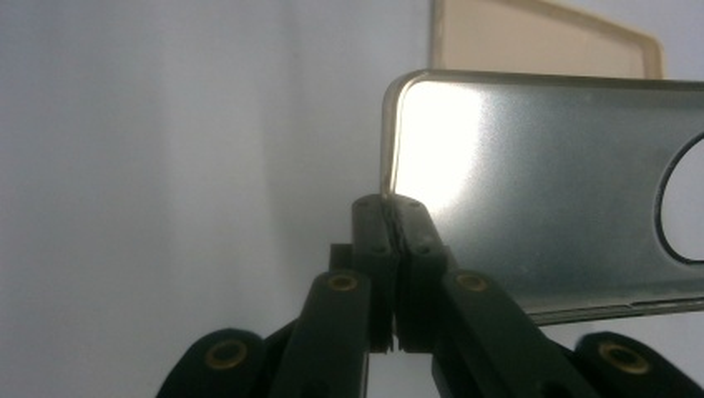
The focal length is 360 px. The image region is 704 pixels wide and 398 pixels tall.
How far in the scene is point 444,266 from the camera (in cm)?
7.5

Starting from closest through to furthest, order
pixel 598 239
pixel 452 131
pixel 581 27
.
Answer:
pixel 452 131 → pixel 598 239 → pixel 581 27

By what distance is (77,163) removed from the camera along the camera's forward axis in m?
0.155

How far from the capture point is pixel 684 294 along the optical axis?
5.68 inches

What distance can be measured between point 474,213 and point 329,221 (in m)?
0.083

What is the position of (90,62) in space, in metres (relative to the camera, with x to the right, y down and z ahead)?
(-0.119, -0.063, 0.164)

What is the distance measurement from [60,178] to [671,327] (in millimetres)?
344

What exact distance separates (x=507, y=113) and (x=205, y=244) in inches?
5.25

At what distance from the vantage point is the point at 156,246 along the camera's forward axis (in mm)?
157

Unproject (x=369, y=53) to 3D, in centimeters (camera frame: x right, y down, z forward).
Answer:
(1.0, -8.2, 20.4)

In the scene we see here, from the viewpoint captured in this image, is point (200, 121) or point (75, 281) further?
point (200, 121)

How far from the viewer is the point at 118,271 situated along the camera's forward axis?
0.498ft

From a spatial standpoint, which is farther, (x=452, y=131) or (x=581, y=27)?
(x=581, y=27)

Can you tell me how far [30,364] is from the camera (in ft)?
0.452

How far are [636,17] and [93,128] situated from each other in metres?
0.366

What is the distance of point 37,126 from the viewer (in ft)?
0.504

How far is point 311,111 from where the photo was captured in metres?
0.188
